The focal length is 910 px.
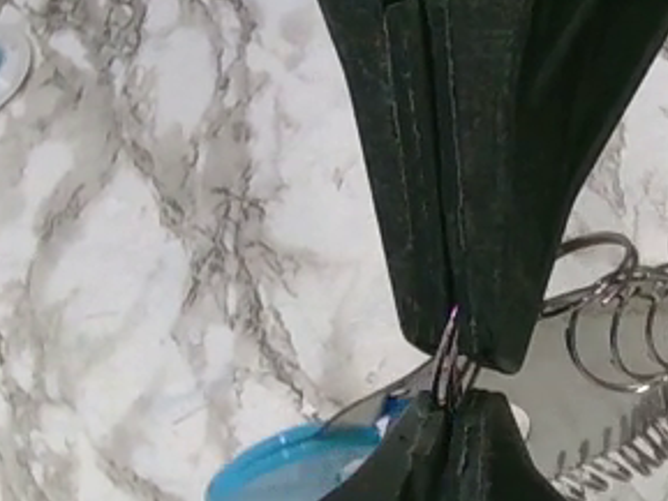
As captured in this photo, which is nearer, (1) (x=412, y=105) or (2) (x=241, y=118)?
(1) (x=412, y=105)

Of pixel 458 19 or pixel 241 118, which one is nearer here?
pixel 458 19

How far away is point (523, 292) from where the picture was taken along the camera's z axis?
0.125 m

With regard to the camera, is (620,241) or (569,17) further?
(620,241)

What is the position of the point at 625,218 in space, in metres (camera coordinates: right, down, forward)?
(0.161, -0.019, 0.488)

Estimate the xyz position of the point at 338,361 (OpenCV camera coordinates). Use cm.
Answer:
(0.3, 6.0, 49.7)

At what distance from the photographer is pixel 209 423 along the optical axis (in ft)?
1.646

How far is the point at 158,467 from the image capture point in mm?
499

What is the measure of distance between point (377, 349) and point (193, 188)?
15.5 centimetres

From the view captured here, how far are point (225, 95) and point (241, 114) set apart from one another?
18 millimetres

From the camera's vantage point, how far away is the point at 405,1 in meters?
0.110

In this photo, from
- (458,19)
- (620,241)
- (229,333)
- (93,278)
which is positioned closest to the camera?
(458,19)

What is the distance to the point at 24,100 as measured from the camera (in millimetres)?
620

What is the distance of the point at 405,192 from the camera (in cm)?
11.8

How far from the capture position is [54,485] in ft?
1.672

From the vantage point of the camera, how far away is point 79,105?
0.609 meters

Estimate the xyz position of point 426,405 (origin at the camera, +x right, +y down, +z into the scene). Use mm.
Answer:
(14, 23, 133)

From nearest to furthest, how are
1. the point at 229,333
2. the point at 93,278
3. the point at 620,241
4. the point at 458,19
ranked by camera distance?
1. the point at 458,19
2. the point at 620,241
3. the point at 229,333
4. the point at 93,278

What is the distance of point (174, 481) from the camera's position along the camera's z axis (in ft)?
1.618

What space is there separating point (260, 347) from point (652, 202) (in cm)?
23.2

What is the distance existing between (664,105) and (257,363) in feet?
0.902

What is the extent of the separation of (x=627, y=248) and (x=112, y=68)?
346 mm
